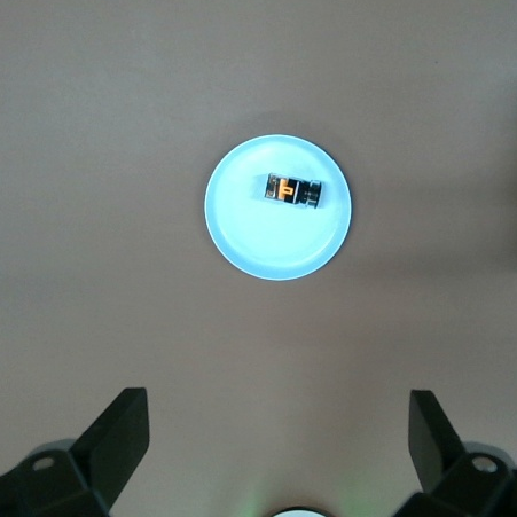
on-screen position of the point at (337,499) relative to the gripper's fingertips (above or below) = below
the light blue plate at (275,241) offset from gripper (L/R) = 3.1cm to the left
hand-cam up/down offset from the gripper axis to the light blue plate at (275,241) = 3.2cm up
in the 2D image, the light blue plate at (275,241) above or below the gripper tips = above
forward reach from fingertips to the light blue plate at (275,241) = 42.5cm
